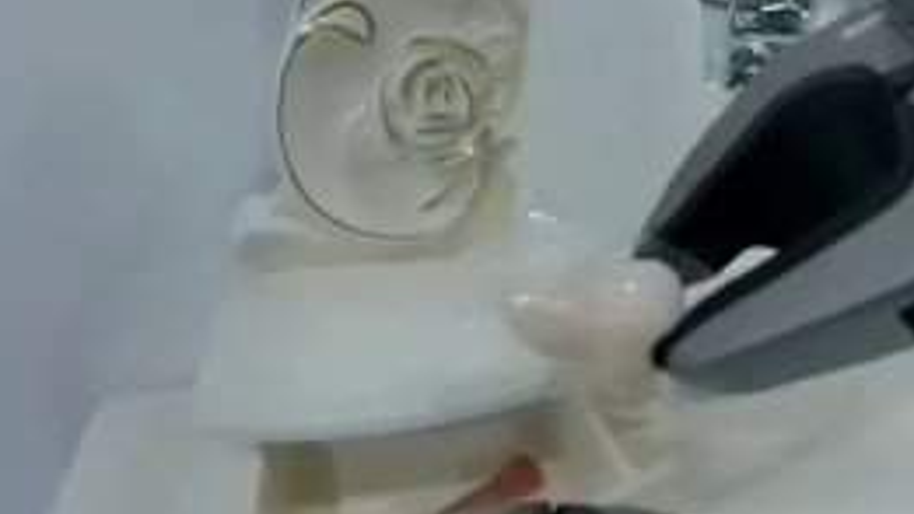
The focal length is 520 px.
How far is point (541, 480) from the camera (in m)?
0.246
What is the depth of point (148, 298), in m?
0.299
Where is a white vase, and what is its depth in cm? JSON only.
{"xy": [618, 19], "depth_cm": 20.8}
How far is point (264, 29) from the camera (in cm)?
26.9
